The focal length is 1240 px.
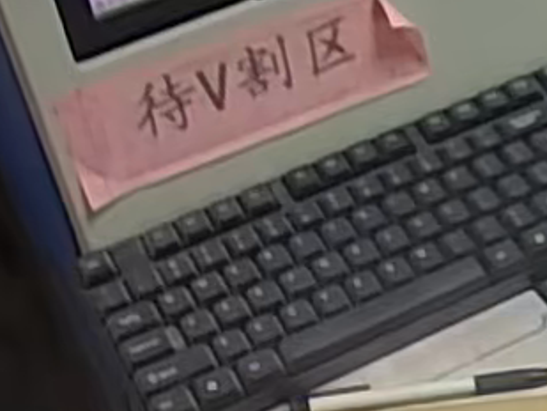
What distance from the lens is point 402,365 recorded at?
633 millimetres

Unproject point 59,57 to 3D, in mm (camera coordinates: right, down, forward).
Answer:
(-110, -76, 644)

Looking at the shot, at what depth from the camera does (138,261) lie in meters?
0.676

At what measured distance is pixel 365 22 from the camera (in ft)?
2.272

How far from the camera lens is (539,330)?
2.101 ft

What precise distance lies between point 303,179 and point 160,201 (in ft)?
0.269

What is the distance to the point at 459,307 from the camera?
64.6cm

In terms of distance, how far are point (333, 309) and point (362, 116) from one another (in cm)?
12.8

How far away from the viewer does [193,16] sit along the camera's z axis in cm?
66.0

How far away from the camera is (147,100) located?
26.09 inches

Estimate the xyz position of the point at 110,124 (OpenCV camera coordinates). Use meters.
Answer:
(-0.086, -0.042, 0.660)

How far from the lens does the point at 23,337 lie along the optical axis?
202.0 cm

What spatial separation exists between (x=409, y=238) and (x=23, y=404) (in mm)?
1476

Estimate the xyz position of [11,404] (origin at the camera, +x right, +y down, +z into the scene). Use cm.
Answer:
(-42.8, 32.6, 203.6)

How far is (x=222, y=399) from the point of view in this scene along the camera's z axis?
0.612m

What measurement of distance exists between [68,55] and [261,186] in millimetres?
130

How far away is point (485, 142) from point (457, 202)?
0.049 m

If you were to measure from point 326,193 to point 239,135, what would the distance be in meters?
0.058
